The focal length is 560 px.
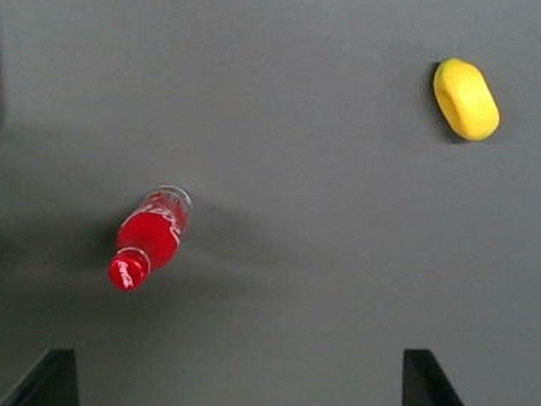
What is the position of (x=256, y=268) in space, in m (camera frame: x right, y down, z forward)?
(-0.015, 0.072, 0.619)

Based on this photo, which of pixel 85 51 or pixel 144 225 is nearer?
pixel 144 225

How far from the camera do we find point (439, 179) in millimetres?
598

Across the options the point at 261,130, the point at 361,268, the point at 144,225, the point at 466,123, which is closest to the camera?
the point at 144,225

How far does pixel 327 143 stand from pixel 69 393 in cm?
46.9

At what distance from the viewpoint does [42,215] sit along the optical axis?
598mm

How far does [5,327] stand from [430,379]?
2.017 feet

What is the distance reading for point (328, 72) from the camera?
567 millimetres

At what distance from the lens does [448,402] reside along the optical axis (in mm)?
114

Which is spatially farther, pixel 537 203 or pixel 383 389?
pixel 383 389

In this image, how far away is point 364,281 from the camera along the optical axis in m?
0.626

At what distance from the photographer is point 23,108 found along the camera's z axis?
0.569m

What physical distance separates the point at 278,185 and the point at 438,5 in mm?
248

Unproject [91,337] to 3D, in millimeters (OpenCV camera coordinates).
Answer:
(-203, 152, 634)

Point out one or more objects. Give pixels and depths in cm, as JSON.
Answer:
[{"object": "bottle", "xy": [146, 238], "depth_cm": 45.8}]

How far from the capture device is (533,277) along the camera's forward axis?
0.629 metres

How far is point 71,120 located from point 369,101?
1.023 feet

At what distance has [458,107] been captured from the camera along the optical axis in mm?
535
